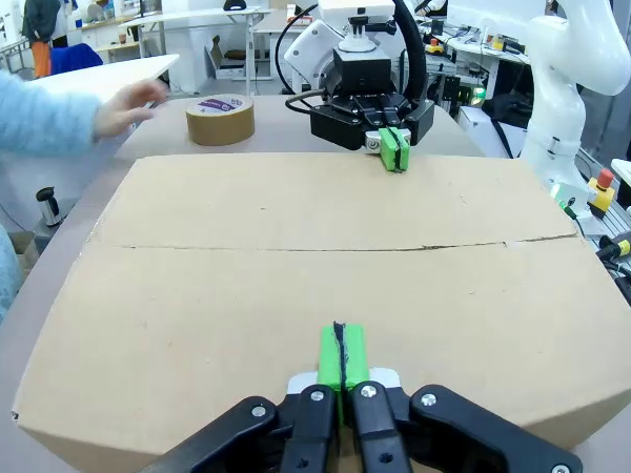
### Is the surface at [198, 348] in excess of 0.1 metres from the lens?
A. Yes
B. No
A

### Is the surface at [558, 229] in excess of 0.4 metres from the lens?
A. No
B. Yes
A

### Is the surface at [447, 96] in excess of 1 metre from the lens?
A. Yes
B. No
A

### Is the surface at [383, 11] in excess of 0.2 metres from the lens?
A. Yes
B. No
A

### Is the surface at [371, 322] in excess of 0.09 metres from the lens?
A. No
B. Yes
B

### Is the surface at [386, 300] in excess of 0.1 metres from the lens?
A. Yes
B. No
A

